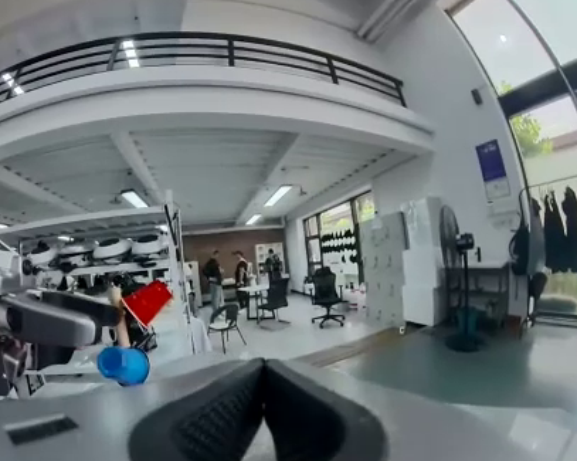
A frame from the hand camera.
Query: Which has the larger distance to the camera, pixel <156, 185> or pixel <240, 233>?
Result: pixel <240, 233>
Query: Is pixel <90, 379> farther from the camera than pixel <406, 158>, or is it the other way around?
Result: pixel <406, 158>
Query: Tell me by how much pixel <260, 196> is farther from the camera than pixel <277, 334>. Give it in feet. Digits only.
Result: 3.4
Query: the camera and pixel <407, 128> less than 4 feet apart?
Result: no
